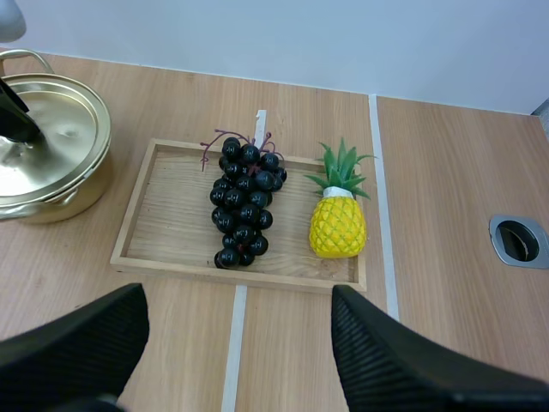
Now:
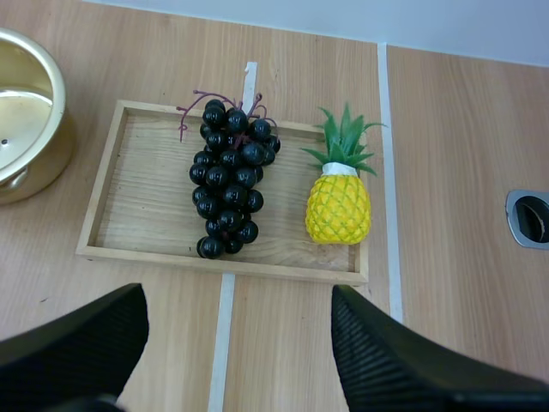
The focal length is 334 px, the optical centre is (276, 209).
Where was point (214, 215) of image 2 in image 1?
[231, 230]
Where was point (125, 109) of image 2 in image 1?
[156, 146]
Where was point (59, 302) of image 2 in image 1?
hidden
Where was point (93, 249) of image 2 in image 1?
[125, 259]
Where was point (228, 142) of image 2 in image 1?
[243, 172]
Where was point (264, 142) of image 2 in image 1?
[273, 172]
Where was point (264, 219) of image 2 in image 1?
[273, 237]
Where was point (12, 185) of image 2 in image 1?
[64, 203]
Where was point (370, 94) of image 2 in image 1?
[363, 135]
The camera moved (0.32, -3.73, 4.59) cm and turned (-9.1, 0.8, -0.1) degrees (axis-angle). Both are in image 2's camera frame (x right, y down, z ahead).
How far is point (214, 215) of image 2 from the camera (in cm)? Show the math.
Match in image 1: (231, 230)
Lens distortion: small
With the camera's turn undone = (231, 230) rotated by (9.1, -0.8, 0.1) degrees = (226, 177)
Disparity in y = 177 - 215 = -38 px
Pixels from centre = 177 - 209 = -32 px
Depth = (focal length * move down - pixels from centre * move ahead) / disparity = (334 * (-3.73) - (-32) * 4.59) / (-38) = (-1245.82 - (-146.88)) / (-38) = -1098.94 / (-38) = 28.9 cm
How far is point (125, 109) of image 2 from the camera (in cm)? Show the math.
Match in image 1: (156, 146)
Lens distortion: small
With the camera's turn undone = (156, 146) rotated by (9.1, -0.8, 0.1) degrees = (145, 88)
Disparity in y = 88 - 109 = -21 px
Pixels from centre = 88 - 209 = -121 px
Depth = (focal length * move down - pixels from centre * move ahead) / disparity = (334 * (-3.73) - (-121) * 4.59) / (-21) = (-1245.82 - (-555.39)) / (-21) = -690.43 / (-21) = 32.9 cm
